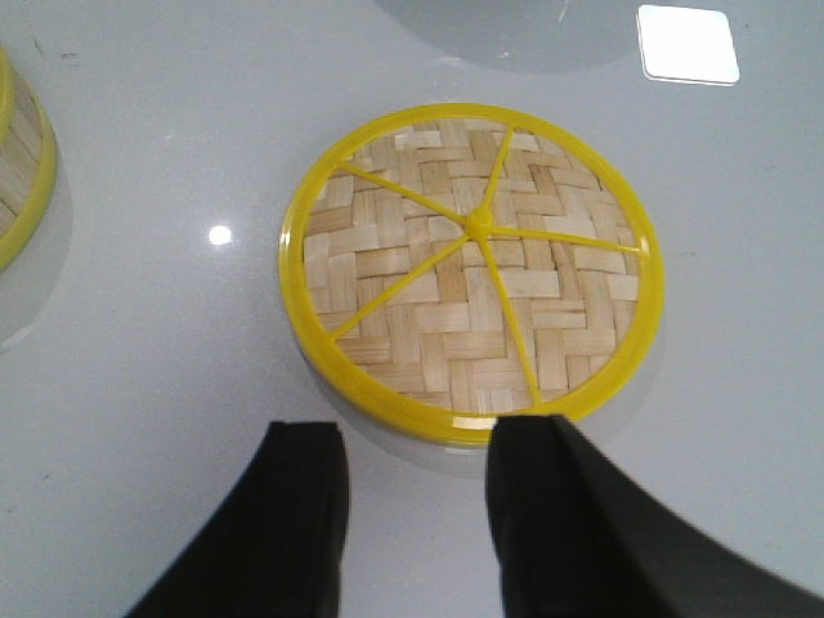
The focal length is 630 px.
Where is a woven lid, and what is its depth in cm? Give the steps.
Location: (470, 264)
Opposite edges: (291, 316), (648, 223)
Apparent size = √((648 - 291)² + (316 - 223)²) = 369 px
Real size ≈ 21.8 cm
Depth = focal length · real size / apparent size = 630 · 21.8 / 369 = 37.2 cm
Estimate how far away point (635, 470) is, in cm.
33.8
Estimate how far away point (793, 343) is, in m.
0.38
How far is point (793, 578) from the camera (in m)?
0.32
